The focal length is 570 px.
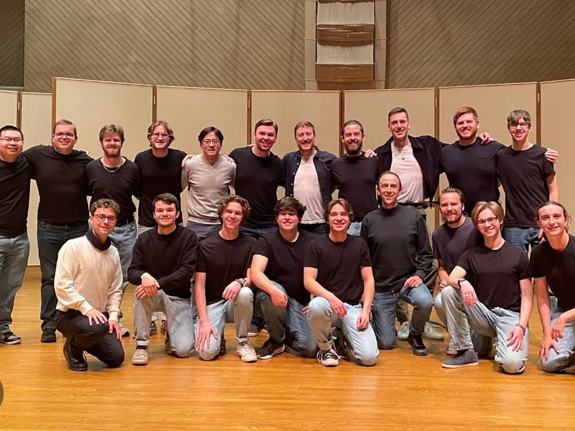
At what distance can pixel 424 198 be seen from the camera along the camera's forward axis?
4080mm

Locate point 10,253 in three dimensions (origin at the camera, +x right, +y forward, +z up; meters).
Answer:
(-1.77, 3.67, -0.24)

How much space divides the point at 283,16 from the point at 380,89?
1846mm

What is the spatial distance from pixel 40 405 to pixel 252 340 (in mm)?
1619

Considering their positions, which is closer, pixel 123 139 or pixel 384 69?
pixel 123 139

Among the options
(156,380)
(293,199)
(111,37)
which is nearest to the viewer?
(156,380)

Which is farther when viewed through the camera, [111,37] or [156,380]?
[111,37]

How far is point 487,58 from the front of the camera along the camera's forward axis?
277 inches

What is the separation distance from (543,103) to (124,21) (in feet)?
16.8

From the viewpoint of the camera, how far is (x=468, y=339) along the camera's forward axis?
3.26m

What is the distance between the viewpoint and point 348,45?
23.1ft

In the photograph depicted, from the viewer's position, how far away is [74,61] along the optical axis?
24.3 ft

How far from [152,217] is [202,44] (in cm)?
405

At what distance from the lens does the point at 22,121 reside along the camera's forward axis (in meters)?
6.41

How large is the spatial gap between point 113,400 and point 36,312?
2.52 meters

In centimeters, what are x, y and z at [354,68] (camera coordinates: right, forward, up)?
(82, 703, 182)

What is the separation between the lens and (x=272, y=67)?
24.3 ft

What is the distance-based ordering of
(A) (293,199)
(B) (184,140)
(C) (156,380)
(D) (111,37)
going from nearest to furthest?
(C) (156,380), (A) (293,199), (B) (184,140), (D) (111,37)

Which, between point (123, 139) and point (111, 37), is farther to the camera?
point (111, 37)

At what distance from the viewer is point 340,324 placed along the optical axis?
334 centimetres

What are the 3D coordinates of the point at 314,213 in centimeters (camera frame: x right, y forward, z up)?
(19, 397, 2)

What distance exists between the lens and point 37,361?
129 inches

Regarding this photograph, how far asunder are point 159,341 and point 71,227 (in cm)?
97
